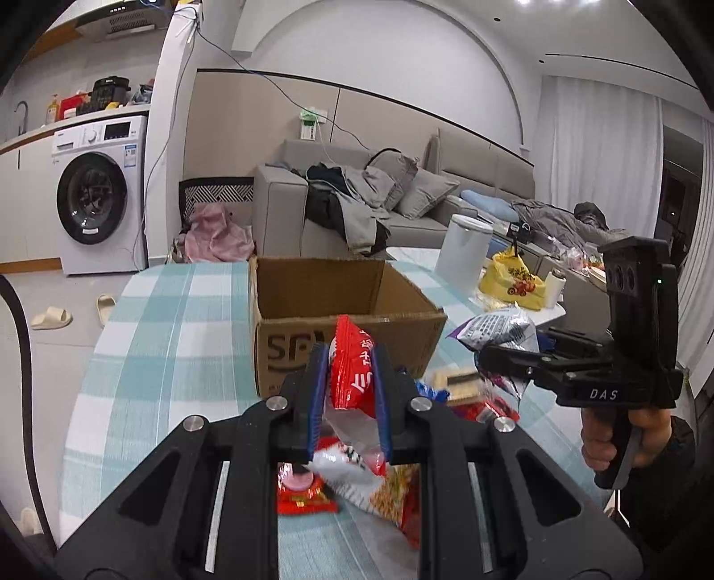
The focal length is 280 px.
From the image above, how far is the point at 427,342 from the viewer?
31.2 centimetres

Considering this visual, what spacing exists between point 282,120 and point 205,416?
78.99 inches

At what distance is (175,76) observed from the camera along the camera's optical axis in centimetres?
89.0

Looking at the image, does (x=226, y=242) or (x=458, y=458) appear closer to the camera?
(x=458, y=458)

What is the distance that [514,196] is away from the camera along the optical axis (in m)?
2.72

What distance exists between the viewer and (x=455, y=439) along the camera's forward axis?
0.197 ft

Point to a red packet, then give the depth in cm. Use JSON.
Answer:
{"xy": [355, 375], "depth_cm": 10.8}

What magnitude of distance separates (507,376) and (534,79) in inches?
157.14

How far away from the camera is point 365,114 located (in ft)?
6.28

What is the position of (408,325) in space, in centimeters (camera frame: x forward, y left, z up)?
(28.1, -6.2, -4.8)

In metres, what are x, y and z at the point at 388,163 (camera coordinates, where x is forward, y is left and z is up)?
(1.672, -0.251, 0.756)

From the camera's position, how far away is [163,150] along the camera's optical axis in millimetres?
1076

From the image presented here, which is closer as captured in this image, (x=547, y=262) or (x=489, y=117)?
(x=547, y=262)

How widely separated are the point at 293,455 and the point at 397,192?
1.77m

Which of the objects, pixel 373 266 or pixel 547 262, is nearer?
pixel 373 266

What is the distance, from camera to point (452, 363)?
0.38m

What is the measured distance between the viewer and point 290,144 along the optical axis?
1.74 meters

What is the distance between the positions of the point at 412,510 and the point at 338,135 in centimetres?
219.7
